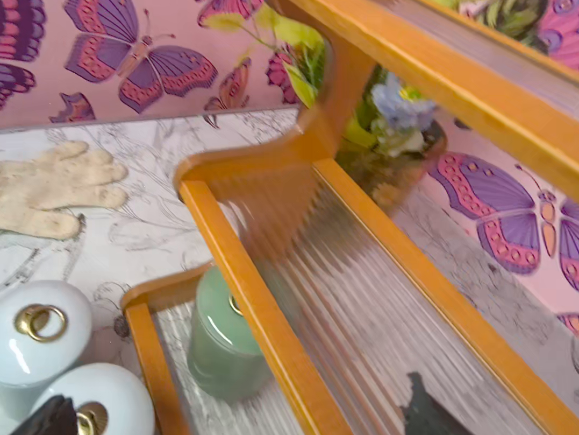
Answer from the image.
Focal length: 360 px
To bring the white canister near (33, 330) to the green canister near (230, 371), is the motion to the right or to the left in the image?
right

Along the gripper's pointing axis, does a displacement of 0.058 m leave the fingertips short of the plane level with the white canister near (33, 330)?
yes

